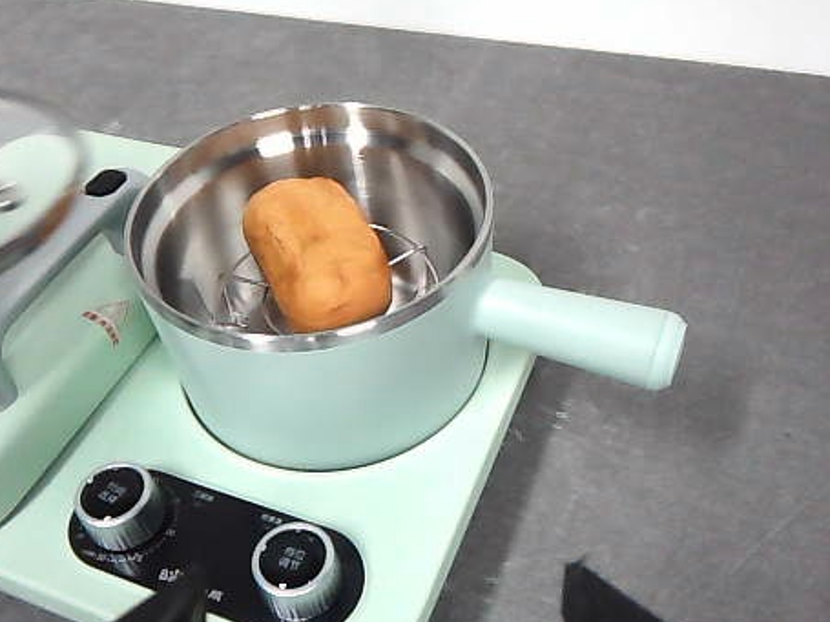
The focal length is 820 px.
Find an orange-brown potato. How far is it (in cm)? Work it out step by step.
Position in the image: (316, 248)
Edges: (265, 278), (370, 226)
Apparent size = sqrt((370 - 265)^2 + (278 - 226)^2) = 117 px
True size ≈ 5.0 cm
Distance = focal length * true size / apparent size = 820 * 5.0 / 117 = 35.0 cm
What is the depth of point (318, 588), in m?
0.314
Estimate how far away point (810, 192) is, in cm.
54.7
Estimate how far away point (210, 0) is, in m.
0.816
